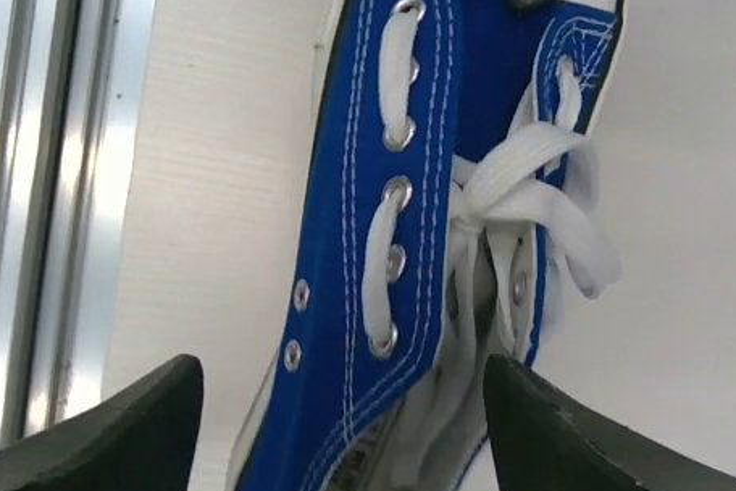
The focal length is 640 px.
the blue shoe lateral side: right
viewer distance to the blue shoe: 15.2 centimeters
